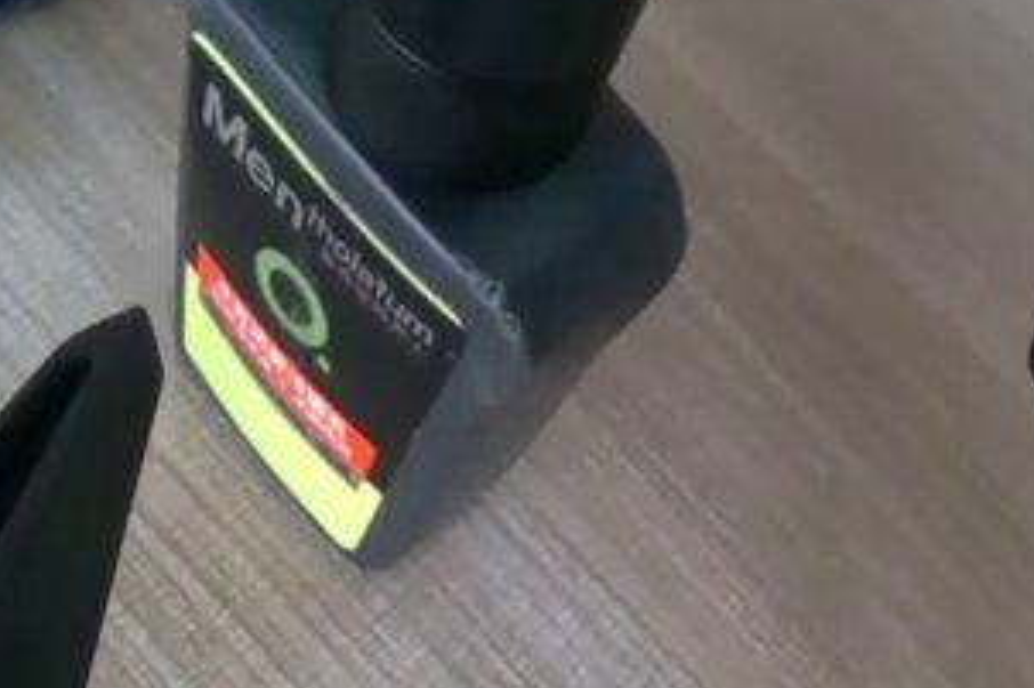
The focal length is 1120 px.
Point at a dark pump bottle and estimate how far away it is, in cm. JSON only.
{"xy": [433, 234], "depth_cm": 12.9}
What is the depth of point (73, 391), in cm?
10.5
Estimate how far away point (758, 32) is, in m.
0.298
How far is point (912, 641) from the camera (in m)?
0.245
